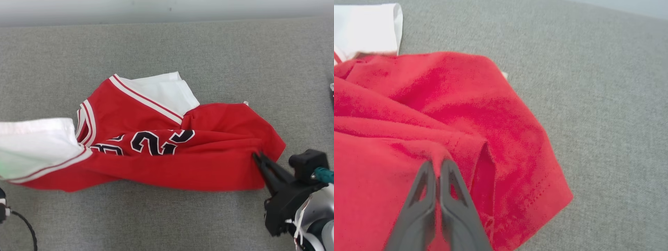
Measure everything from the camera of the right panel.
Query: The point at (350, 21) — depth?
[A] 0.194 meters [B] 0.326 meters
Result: A
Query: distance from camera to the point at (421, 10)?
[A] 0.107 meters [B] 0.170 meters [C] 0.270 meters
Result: C
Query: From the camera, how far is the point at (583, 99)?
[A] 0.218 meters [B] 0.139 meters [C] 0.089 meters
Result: A
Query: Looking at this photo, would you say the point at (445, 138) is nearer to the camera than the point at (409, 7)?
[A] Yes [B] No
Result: A
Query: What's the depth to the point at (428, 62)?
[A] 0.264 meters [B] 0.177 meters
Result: B
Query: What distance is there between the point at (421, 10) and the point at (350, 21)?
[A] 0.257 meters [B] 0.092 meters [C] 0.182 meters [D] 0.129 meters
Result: B
